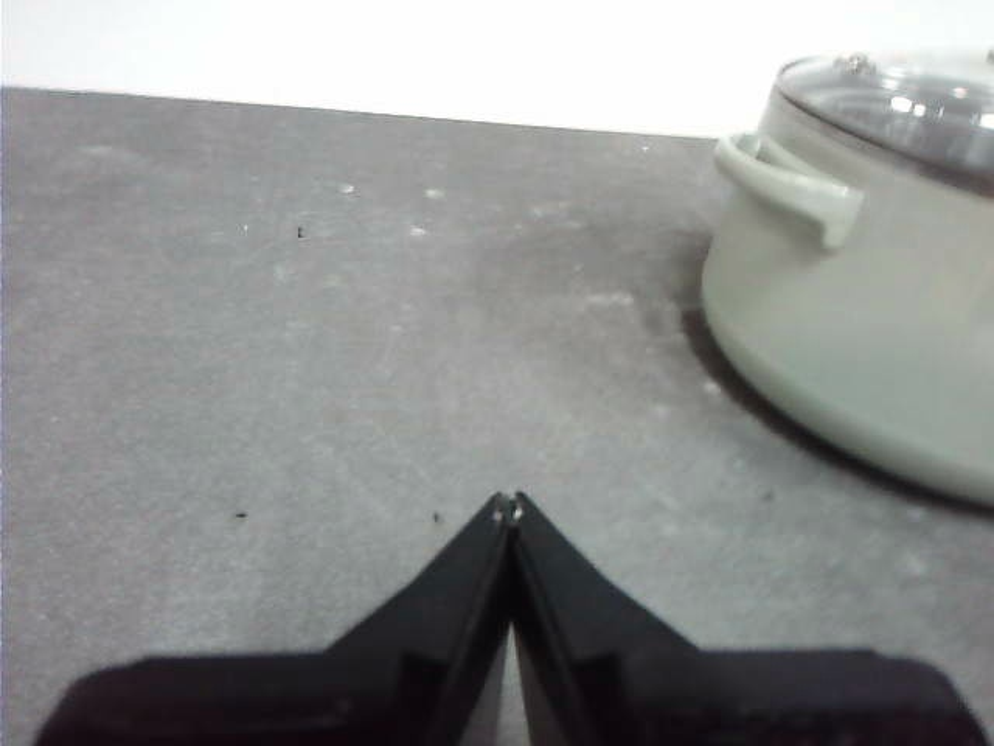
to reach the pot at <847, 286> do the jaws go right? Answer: yes
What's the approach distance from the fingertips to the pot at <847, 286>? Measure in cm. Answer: The pot at <847, 286> is 16.8 centimeters ahead.
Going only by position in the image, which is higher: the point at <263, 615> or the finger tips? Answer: The finger tips are higher in the image.
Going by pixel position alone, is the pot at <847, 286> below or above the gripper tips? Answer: The pot at <847, 286> appears above the gripper tips in the 2D image.
